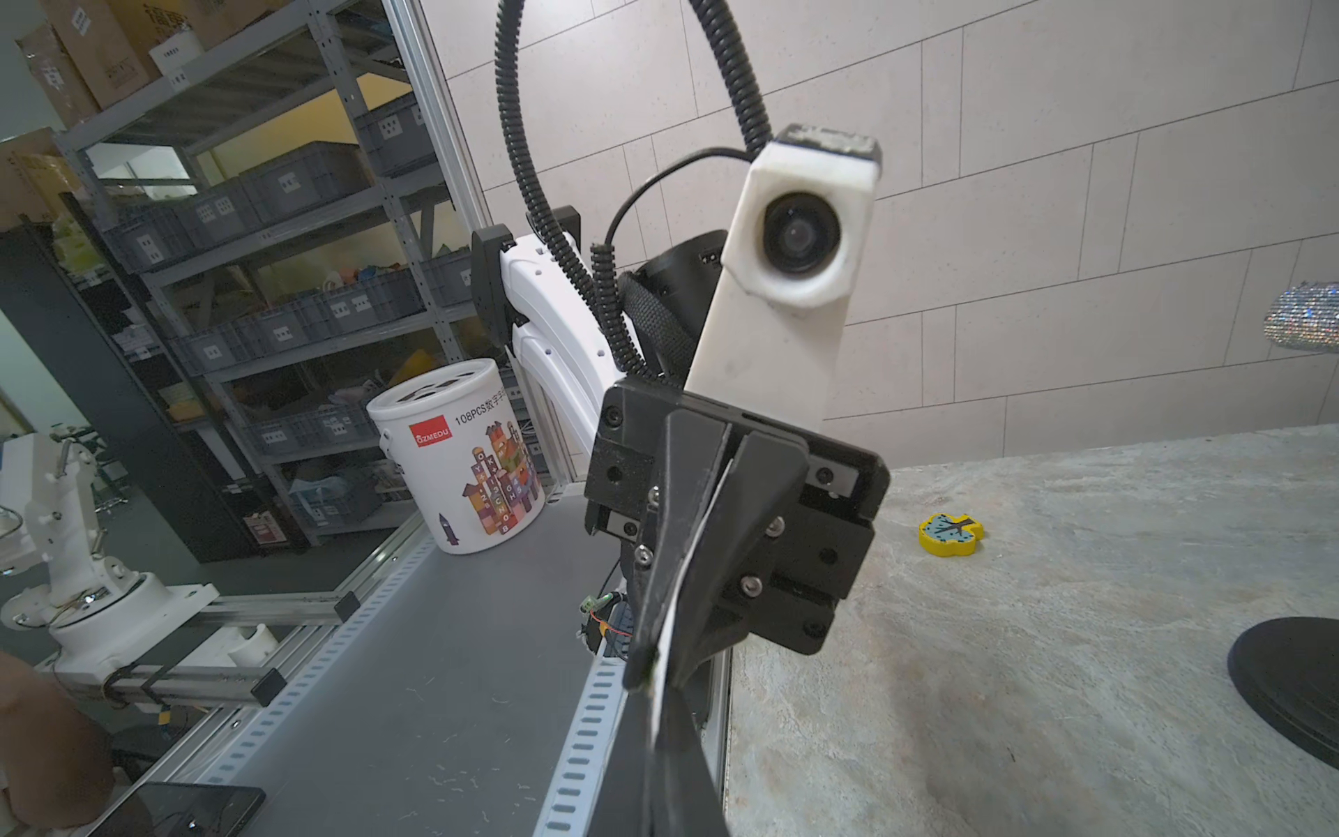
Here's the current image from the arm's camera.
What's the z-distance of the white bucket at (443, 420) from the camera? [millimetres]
617 millimetres
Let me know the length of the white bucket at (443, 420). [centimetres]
26.7 centimetres
